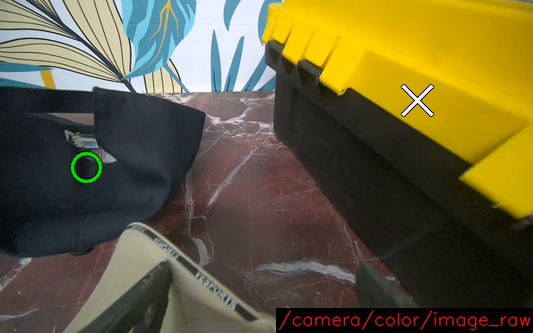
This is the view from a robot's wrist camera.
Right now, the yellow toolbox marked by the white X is 4.6 inches from the gripper tips.
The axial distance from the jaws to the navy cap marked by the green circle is 4.7 inches.
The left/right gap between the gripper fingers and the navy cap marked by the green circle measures 7.7 inches to the left.
